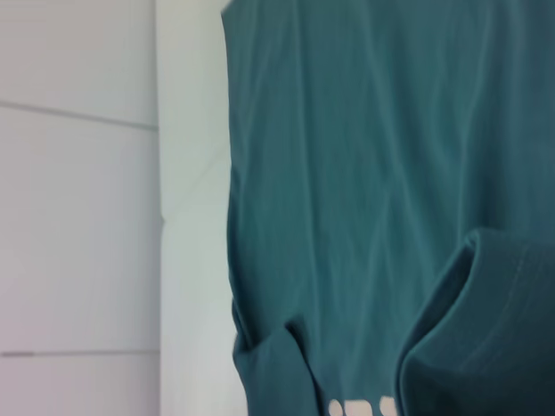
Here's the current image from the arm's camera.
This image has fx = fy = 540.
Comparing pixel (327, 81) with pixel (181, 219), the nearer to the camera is pixel (327, 81).
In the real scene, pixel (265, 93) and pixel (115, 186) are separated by 50.2 cm, point to point.
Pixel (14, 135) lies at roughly 91.1 cm from the camera.
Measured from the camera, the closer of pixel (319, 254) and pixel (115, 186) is pixel (319, 254).
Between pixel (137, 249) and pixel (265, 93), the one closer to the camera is pixel (265, 93).
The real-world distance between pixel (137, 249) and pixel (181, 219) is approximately 18.0 cm.
